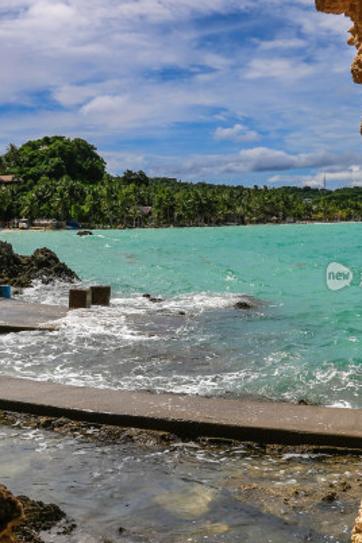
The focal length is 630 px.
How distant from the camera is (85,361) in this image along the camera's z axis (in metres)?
14.4

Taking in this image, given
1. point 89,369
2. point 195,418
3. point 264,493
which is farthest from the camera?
point 89,369

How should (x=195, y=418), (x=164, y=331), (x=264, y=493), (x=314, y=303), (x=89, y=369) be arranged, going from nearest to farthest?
(x=264, y=493), (x=195, y=418), (x=89, y=369), (x=164, y=331), (x=314, y=303)

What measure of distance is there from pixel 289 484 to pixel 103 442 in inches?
111

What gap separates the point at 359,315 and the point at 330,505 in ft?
54.2

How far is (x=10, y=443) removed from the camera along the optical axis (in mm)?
8943

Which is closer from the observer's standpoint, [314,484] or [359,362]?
[314,484]

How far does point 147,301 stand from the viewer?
2510 centimetres

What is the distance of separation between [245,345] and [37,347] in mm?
5485

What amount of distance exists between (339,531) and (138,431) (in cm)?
362

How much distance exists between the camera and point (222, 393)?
12.0m

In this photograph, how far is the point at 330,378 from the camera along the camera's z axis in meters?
13.5

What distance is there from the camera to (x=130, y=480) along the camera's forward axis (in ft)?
25.7

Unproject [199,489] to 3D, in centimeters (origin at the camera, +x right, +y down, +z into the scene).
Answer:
(22, 265, 756)

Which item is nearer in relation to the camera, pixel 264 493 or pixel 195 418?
pixel 264 493

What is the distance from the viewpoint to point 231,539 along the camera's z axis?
6.44 meters

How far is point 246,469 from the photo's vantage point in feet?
27.0

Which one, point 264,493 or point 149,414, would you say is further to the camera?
point 149,414

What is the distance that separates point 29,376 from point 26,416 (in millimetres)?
3199

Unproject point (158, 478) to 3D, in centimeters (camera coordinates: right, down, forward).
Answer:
(-28, 262, 789)

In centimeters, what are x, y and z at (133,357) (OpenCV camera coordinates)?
(-115, 205, 1491)

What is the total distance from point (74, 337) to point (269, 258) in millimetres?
40187

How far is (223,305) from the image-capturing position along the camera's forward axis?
24.5m
